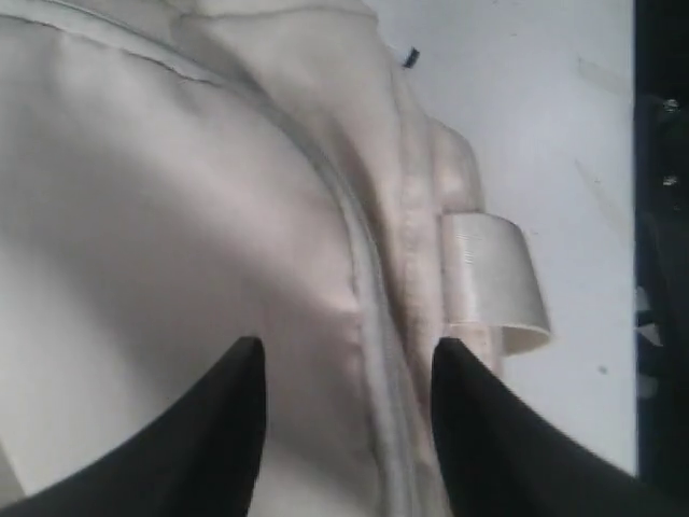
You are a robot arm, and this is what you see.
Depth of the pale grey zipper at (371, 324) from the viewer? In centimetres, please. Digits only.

16.2

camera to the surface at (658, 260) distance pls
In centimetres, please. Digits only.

37.1

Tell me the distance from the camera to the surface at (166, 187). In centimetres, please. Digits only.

16.1

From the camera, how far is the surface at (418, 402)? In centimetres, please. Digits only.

17.0

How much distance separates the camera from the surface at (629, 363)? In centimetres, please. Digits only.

33.4

